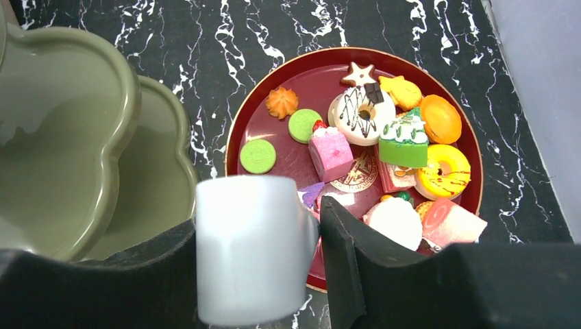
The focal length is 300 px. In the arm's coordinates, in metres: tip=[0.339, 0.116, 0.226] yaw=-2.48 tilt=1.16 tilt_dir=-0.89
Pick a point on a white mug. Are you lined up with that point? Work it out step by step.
White mug: at (257, 227)
Spot straight below the gripper: (275, 202)
Offset right in the picture ≈ -0.002 m
Offset up in the picture ≈ -0.017 m
Picture right, in the arm's axes = (cos(yaw), sin(yaw)) = (cos(-2.48), sin(-2.48)) = (-0.789, -0.614)
Picture up, in the arm's axes = (-sin(yaw), cos(yaw)) = (0.614, -0.789)
Move = offset right × picture right + offset up × picture up = -0.002 × (-0.789, -0.614) + (-0.017) × (0.614, -0.789) = (-0.009, 0.015) m
Target = tip + move = (0.339, 0.116) + (-0.009, 0.015) = (0.330, 0.131) m
Length of the move = √((-0.009)² + 0.015²) = 0.017 m
Lined up (within 0.02 m)? 0.017 < 0.02, so yes
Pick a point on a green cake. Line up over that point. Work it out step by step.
Green cake: at (402, 138)
Spot straight below the gripper: (275, 202)
Offset right in the picture ≈ 0.116 m
Offset up in the picture ≈ 0.084 m
Picture right, in the arm's axes = (cos(yaw), sin(yaw)) = (cos(-2.48), sin(-2.48)) = (-0.789, -0.614)
Picture up, in the arm's axes = (-sin(yaw), cos(yaw)) = (0.614, -0.789)
Move = offset right × picture right + offset up × picture up = 0.116 × (-0.789, -0.614) + 0.084 × (0.614, -0.789) = (-0.040, -0.138) m
Target = tip + move = (0.339, 0.116) + (-0.040, -0.138) = (0.299, -0.022) m
Length of the move = √((-0.040)² + (-0.138)²) = 0.144 m
Lined up to begin with (within 0.02 m)? 0.144 ≥ 0.02, so no
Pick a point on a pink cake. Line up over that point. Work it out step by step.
Pink cake: at (329, 150)
Spot straight below the gripper: (275, 202)
Offset right in the picture ≈ 0.046 m
Offset up in the picture ≈ 0.080 m
Picture right, in the arm's axes = (cos(yaw), sin(yaw)) = (cos(-2.48), sin(-2.48)) = (-0.789, -0.614)
Picture up, in the arm's axes = (-sin(yaw), cos(yaw)) = (0.614, -0.789)
Move = offset right × picture right + offset up × picture up = 0.046 × (-0.789, -0.614) + 0.080 × (0.614, -0.789) = (0.013, -0.091) m
Target = tip + move = (0.339, 0.116) + (0.013, -0.091) = (0.352, 0.025) m
Length of the move = √(0.013² + (-0.091)²) = 0.092 m
Lined up to begin with (within 0.02 m)? 0.092 ≥ 0.02, so no
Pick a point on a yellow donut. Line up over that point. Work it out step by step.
Yellow donut: at (442, 178)
Spot straight below the gripper: (275, 202)
Offset right in the picture ≈ 0.176 m
Offset up in the picture ≈ 0.055 m
Picture right, in the arm's axes = (cos(yaw), sin(yaw)) = (cos(-2.48), sin(-2.48)) = (-0.789, -0.614)
Picture up, in the arm's axes = (-sin(yaw), cos(yaw)) = (0.614, -0.789)
Move = offset right × picture right + offset up × picture up = 0.176 × (-0.789, -0.614) + 0.055 × (0.614, -0.789) = (-0.105, -0.151) m
Target = tip + move = (0.339, 0.116) + (-0.105, -0.151) = (0.234, -0.035) m
Length of the move = √((-0.105)² + (-0.151)²) = 0.184 m
Lined up to begin with (within 0.02 m)? 0.184 ≥ 0.02, so no
